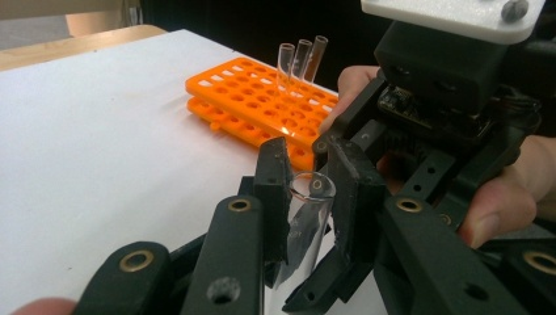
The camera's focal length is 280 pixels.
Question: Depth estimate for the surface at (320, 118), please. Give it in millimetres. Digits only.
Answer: 321

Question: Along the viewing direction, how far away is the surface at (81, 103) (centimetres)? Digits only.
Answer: 33.2

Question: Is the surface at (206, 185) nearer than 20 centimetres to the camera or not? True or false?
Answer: false

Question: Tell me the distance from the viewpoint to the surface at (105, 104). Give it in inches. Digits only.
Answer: 13.4

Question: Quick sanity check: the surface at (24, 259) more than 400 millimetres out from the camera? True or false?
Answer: false

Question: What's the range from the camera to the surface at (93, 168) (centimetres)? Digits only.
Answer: 26.2

